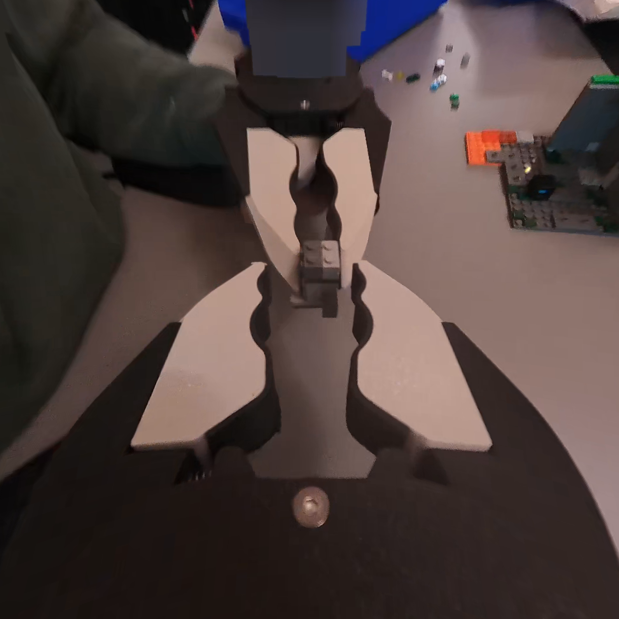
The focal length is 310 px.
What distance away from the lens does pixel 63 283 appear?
0.236m

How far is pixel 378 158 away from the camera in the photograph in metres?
0.171

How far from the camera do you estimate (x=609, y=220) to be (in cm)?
26.3

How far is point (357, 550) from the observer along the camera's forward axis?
0.156 ft

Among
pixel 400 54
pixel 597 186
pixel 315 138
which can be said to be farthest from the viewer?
pixel 400 54

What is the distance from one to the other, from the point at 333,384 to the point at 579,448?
15.7 cm

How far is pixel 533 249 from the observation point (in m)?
0.263

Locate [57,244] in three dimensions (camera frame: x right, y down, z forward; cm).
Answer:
(-18.7, -4.9, 23.0)

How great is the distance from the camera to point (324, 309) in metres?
0.160

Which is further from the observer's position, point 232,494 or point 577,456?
point 577,456

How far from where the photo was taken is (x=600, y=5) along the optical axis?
32.3cm

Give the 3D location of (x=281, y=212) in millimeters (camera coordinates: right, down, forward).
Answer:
(-15, -50, 157)

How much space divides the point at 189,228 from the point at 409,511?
30.5cm

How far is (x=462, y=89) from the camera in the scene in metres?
0.363

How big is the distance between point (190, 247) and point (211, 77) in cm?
14.9

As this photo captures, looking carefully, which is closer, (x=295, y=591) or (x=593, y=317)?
(x=295, y=591)

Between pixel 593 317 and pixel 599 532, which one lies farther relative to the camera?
pixel 593 317

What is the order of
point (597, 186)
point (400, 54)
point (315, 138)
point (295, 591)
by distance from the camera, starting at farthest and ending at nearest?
point (400, 54) > point (597, 186) > point (315, 138) > point (295, 591)

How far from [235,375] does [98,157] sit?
40.5cm

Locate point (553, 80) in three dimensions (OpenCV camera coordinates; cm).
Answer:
(29.4, -27.9, 35.7)

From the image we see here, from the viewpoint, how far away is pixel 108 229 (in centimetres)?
27.7

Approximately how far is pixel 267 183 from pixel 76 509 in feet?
0.477

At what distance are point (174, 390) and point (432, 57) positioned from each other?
0.523 meters
